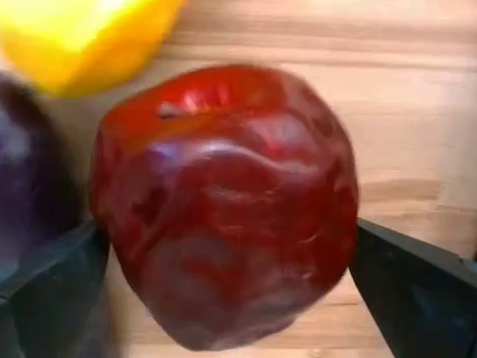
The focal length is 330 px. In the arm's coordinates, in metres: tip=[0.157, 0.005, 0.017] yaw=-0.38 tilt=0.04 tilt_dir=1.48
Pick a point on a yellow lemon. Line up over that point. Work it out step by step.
Yellow lemon: pixel (79, 37)
Where the gripper would land: (233, 230)
Gap right in the image ≈ -0.039 m
Gap up in the image ≈ 0.058 m
Image right, in the arm's axes = (cos(yaw), sin(yaw)) = (cos(-0.38), sin(-0.38)) = (0.929, -0.371)
Image up, in the arm's axes = (-sin(yaw), cos(yaw)) = (0.371, 0.929)
Move = gap right × image right + gap up × image up = -0.039 × (0.929, -0.371) + 0.058 × (0.371, 0.929) = (-0.015, 0.068) m
Target = tip + move = (0.157, 0.005) + (-0.015, 0.068) = (0.142, 0.073) m
Distance to move = √((-0.015)² + 0.068²) = 0.070 m
Lined up before moving (within 0.02 m)? 0.070 ≥ 0.02, so no
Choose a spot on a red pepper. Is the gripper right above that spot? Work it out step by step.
Red pepper: pixel (225, 193)
Where the gripper would land: (233, 230)
Gap right in the image ≈ -0.004 m
Gap up in the image ≈ 0.024 m
Image right, in the arm's axes = (cos(yaw), sin(yaw)) = (cos(-0.38), sin(-0.38)) = (0.929, -0.371)
Image up, in the arm's axes = (-sin(yaw), cos(yaw)) = (0.371, 0.929)
Move = gap right × image right + gap up × image up = -0.004 × (0.929, -0.371) + 0.024 × (0.371, 0.929) = (0.005, 0.024) m
Target = tip + move = (0.157, 0.005) + (0.005, 0.024) = (0.162, 0.029) m
Distance to move = √(0.005² + 0.024²) = 0.025 m
Lined up (within 0.02 m)? 0.025 ≥ 0.02, so no
